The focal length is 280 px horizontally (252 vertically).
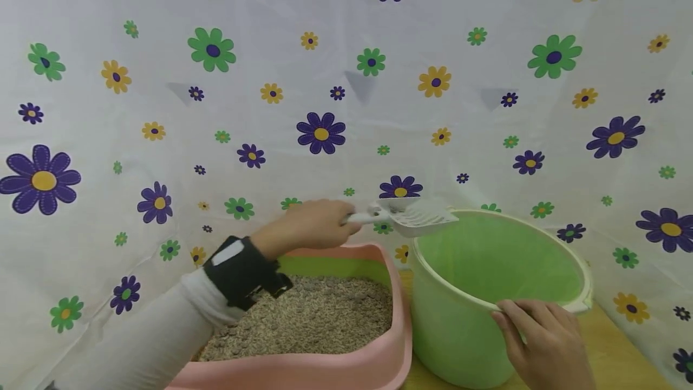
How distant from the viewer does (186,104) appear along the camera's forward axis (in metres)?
0.530

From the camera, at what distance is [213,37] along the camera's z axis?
46.0 cm

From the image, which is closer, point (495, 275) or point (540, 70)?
point (540, 70)

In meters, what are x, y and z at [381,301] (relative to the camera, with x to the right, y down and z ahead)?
(0.053, 0.269, 0.628)

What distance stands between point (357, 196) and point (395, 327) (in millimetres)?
318

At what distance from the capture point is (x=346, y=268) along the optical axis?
718 millimetres

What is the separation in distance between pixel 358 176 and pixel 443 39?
322 mm

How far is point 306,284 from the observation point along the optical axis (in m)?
0.689

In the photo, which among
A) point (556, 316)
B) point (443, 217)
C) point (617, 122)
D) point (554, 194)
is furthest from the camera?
point (554, 194)

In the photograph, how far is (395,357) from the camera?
0.429 meters

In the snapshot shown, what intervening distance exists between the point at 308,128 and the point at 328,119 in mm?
44

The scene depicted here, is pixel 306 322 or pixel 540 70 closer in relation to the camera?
pixel 540 70

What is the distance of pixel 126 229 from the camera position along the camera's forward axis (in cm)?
51.2

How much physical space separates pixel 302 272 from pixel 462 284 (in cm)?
38.8

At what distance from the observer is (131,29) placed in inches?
18.34

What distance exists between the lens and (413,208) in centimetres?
51.2

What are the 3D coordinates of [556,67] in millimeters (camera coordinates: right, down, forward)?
(341, -242, 475)

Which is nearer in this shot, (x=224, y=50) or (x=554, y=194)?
(x=224, y=50)

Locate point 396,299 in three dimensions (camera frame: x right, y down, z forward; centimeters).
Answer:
(6.8, 20.7, 49.1)

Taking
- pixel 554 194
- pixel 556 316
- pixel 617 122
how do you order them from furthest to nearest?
pixel 554 194
pixel 617 122
pixel 556 316

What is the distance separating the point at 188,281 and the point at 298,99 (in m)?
0.391

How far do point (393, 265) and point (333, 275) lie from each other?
21.2 cm

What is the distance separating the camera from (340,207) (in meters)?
0.359
